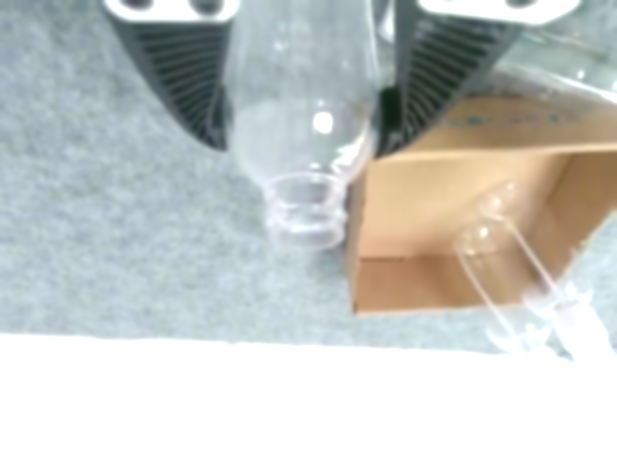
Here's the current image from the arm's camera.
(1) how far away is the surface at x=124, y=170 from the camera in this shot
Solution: Approx. 25.4 centimeters
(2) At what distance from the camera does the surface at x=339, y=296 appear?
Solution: Approx. 35.8 centimeters
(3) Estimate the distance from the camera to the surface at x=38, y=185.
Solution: Approx. 25.4 centimeters
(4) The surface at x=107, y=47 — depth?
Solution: Approx. 21.1 centimeters
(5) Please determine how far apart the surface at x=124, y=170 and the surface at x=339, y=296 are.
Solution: Approx. 18.9 centimeters
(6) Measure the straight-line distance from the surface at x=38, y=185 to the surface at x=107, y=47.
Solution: Approx. 9.6 centimeters
